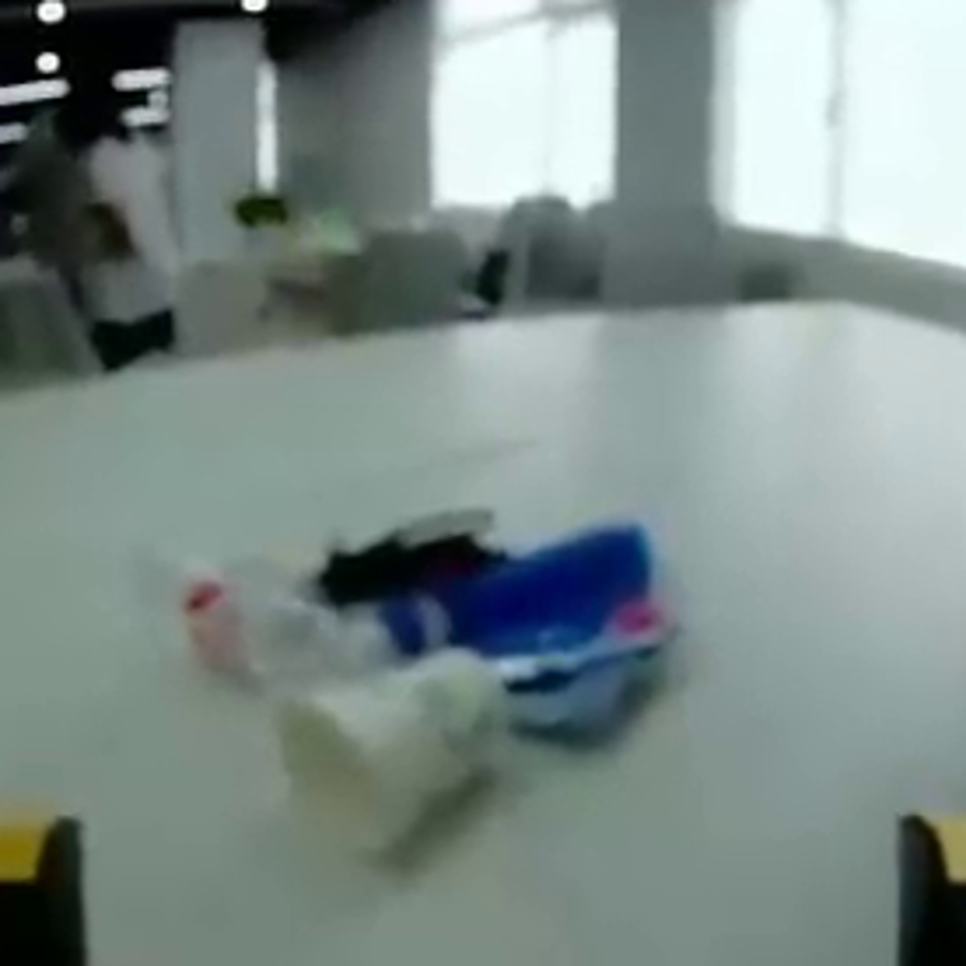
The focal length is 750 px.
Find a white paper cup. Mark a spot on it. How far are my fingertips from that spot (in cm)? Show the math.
Where the fingertips would meet: at (468, 804), depth ≈ 12.4 cm
White paper cup: at (386, 747), depth ≈ 27.2 cm
Forward = object depth − fingertip depth = 27.2 − 12.4 = 14.8 cm
Right of the fingertips ≈ -3.4 cm
Down from the fingertips ≈ 3.7 cm
Distance = √(forward² + right² + down²) = √(14.8² + (-3.4)² + 3.7²) = 15.6 cm
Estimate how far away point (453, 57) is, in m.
4.043
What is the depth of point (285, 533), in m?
0.560
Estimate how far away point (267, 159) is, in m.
5.866
